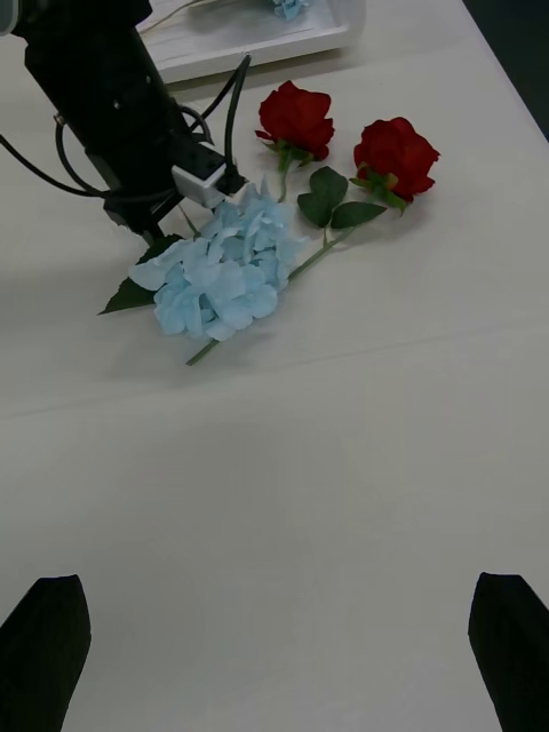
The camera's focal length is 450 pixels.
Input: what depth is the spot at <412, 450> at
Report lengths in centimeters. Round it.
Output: It's about 38 cm away.
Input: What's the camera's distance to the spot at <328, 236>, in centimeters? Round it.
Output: Roughly 49 cm.
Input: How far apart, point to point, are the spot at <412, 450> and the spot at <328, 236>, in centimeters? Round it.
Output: My estimate is 25 cm.
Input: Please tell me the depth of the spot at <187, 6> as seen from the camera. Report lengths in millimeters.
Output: Close to 698 mm.
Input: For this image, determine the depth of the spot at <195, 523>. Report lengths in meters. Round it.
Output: The depth is 0.38 m.
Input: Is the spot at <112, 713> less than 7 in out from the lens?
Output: Nope.
